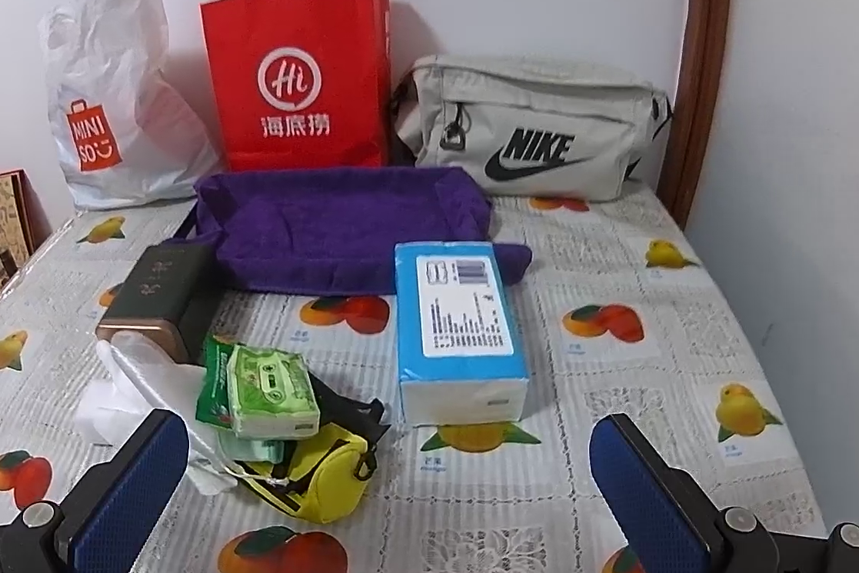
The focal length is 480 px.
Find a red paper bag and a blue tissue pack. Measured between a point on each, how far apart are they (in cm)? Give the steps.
Red paper bag: at (299, 74), depth ≈ 55.6 cm
Blue tissue pack: at (457, 328), depth ≈ 34.1 cm
Gap in the image plane ≈ 33.7 cm
Depth gap = 55.6 - 34.1 = 21.5 cm
Straight-line distance = √(gap in the image plane² + depth gap²) = √(33.7² + 21.5²) = 40.0 cm
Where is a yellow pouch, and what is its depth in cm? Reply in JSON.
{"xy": [321, 474], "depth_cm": 26.9}
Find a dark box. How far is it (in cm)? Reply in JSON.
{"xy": [160, 298], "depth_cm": 36.7}
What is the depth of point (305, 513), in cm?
26.0
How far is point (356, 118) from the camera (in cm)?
58.9
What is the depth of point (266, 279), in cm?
45.2
